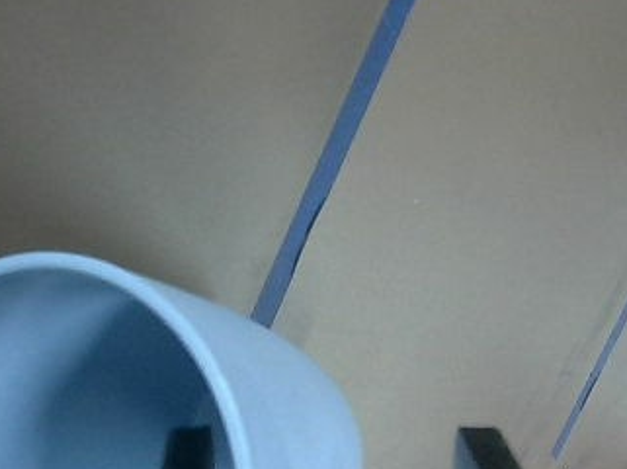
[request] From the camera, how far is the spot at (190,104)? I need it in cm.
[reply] 20.4 centimetres.
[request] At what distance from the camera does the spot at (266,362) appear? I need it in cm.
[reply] 18.9 centimetres.
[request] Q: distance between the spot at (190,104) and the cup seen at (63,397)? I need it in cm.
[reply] 7.2 centimetres.
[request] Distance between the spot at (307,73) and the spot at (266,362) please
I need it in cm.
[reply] 7.6 centimetres.
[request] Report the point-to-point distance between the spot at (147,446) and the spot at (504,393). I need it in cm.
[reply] 17.4 centimetres.
